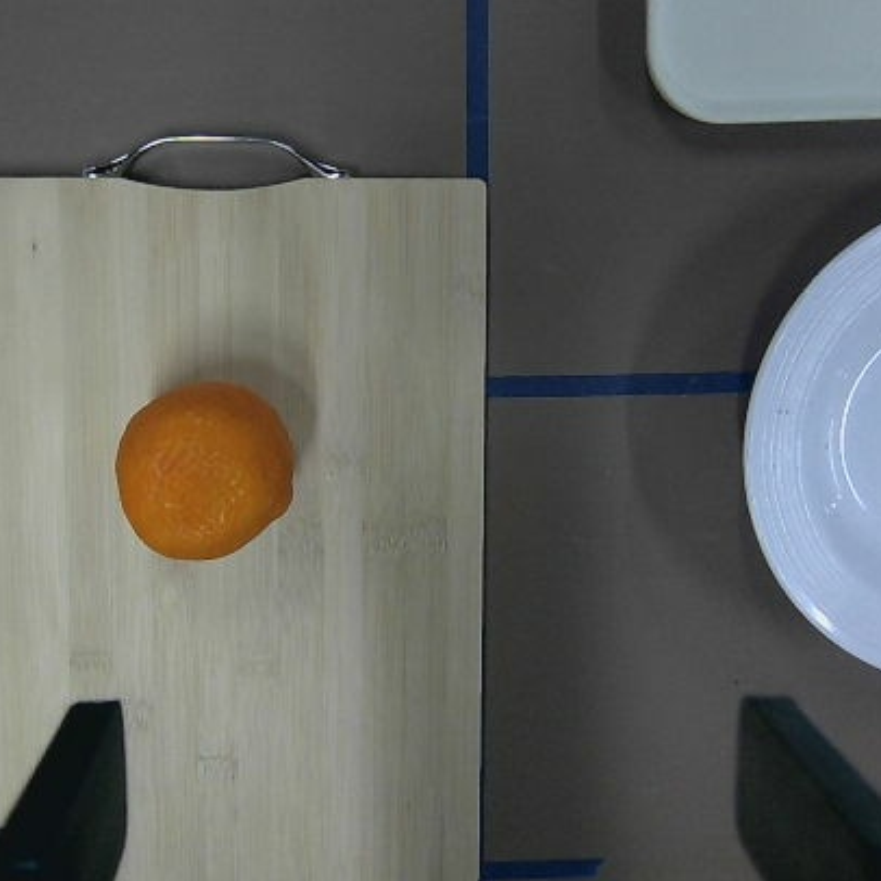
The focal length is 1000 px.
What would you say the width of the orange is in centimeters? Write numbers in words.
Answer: Seven centimetres
